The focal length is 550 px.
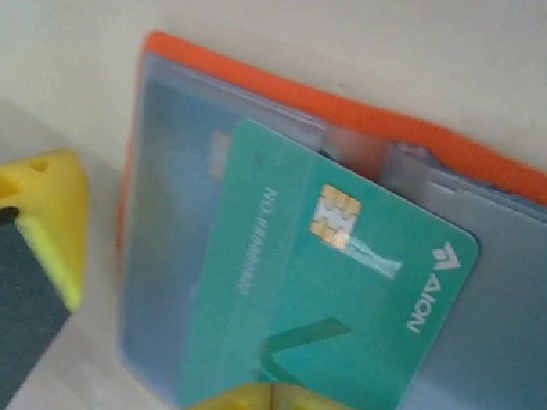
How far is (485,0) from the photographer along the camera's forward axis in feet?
0.296

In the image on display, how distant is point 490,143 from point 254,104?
0.171 ft

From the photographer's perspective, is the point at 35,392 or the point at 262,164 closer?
the point at 262,164

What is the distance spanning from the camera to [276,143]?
120mm

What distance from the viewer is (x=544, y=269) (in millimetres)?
91

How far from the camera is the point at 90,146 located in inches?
6.66

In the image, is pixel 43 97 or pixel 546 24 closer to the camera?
pixel 546 24

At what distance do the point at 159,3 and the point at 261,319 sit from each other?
83mm

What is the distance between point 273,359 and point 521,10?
3.65 inches

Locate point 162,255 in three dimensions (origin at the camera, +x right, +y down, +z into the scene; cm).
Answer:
(-3.2, 1.5, 15.7)

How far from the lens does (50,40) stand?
0.557 ft

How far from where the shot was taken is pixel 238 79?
12.5cm

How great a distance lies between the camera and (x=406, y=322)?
0.356 ft

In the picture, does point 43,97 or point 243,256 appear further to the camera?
point 43,97

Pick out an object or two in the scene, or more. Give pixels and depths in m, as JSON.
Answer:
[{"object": "credit card", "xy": [328, 284], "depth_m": 0.119}, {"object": "card holder", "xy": [543, 340], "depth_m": 0.093}]

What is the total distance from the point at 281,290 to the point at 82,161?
85mm

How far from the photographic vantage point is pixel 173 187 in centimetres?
14.7

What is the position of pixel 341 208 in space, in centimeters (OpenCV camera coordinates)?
(1.4, 0.1, 11.3)
